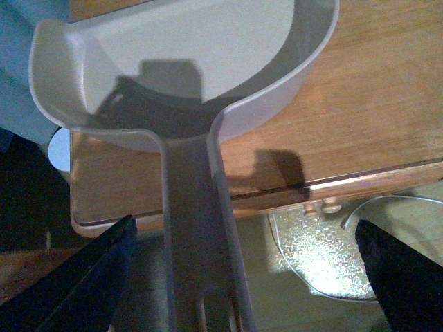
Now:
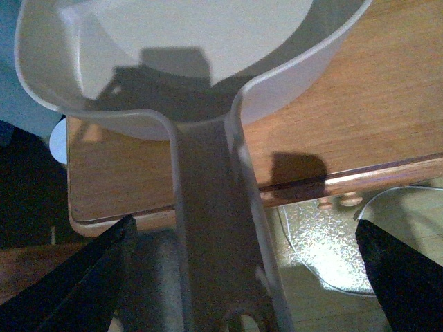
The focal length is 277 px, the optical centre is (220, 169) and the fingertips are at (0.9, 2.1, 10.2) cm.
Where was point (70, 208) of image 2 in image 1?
[72, 211]
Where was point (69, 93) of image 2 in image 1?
[74, 110]
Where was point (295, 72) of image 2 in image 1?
[268, 98]
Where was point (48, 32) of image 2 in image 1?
[58, 54]
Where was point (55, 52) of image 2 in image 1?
[63, 74]
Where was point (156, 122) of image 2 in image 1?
[149, 138]
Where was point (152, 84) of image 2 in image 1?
[148, 101]
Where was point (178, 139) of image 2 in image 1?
[167, 154]
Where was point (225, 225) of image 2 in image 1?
[201, 226]
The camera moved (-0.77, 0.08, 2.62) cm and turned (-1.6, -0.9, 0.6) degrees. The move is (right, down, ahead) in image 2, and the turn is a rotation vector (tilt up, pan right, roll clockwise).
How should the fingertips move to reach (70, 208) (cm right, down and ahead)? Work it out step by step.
In image 1: (72, 211)
Lens distortion: small
With the camera's turn undone = (72, 211) rotated by (1.6, 0.9, -0.6) degrees = (79, 204)
Disparity in x = 79 - 70 = 9 px, too small to triangulate
Depth by eye ≈ 19.4 cm
Right of the camera = (x - centre x) · depth / focal length = (70 - 220) · 19.4 / 277 = -10.5 cm
Down from the camera = (y - centre y) · depth / focal length = (208 - 169) · 19.4 / 277 = 2.7 cm
From the fingertips = (right, down, depth) - fingertips = (-10.5, 2.7, 19.4) - (0.9, 2.1, 10.2) = (-11.4, 0.6, 9.2) cm
Between the fingers? no
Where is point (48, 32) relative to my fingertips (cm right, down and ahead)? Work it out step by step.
In image 1: (58, 54)
Lens distortion: small
With the camera's turn undone = (58, 54) rotated by (1.6, 0.9, -0.6) degrees = (61, 48)
Disparity in y = 48 - 32 = 16 px
Pixels from centre = 48 - 169 = -121 px
Depth = (focal length · move down - pixels from centre · move ahead) / disparity = (277 · 0.08 - (-121) · 2.62) / 16 = (22.16 - (-317.02)) / 16 = 339.18 / 16 = 21.2 cm
Right of the camera ≈ -13.3 cm
Down from the camera ≈ -10.7 cm
From the fingertips = (right, down, depth) - fingertips = (-13.3, -10.7, 21.2) - (0.9, 2.1, 10.2) = (-14.2, -12.8, 11.0) cm
Between the fingers? no
